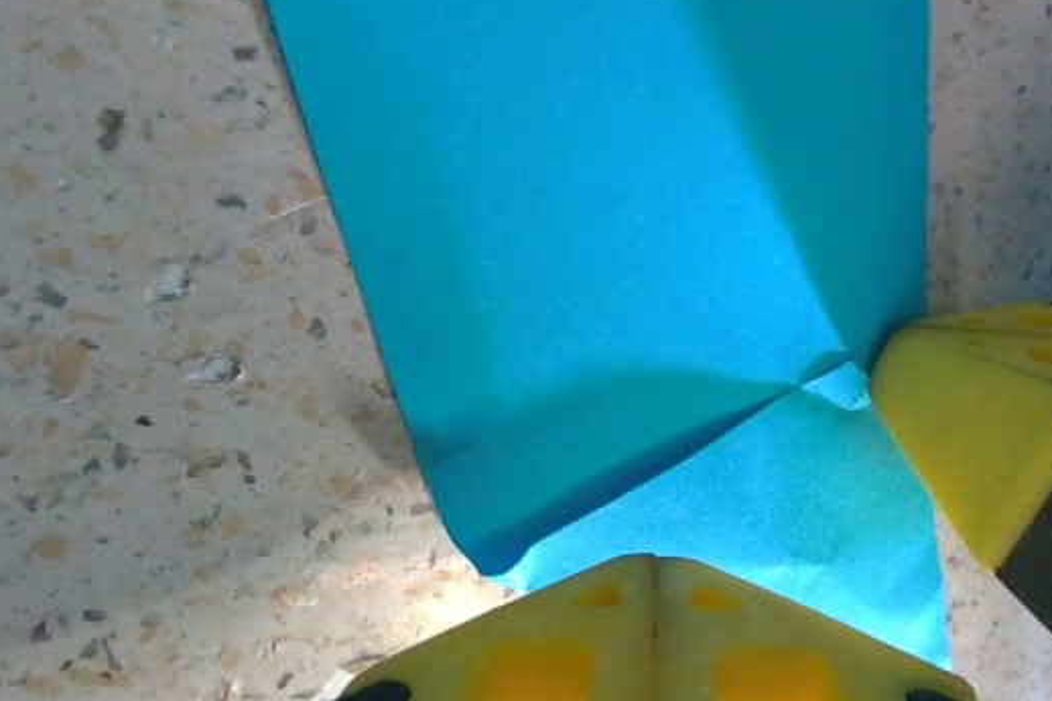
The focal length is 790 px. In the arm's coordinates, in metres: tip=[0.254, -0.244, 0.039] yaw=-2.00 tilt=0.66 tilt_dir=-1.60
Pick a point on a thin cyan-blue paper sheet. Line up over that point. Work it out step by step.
Thin cyan-blue paper sheet: pixel (606, 64)
Going straight down, the gripper lands at: (541, 508)
Error right in the picture ≈ 0.011 m
Error up in the picture ≈ 0.063 m
Picture right, in the arm's axes = (cos(yaw), sin(yaw)) = (cos(-2.00), sin(-2.00)) = (-0.416, -0.909)
Picture up, in the arm's axes = (-sin(yaw), cos(yaw)) = (0.909, -0.416)
Move = error right · picture right + error up · picture up = 0.011 · (-0.416, -0.909) + 0.063 · (0.909, -0.416) = (0.053, -0.036) m
Goal = tip + move = (0.254, -0.244) + (0.053, -0.036) = (0.307, -0.280) m
Length of the move = √(0.053² + (-0.036)²) = 0.064 m
Lined up before the move (within 0.02 m)? 0.064 ≥ 0.02, so no
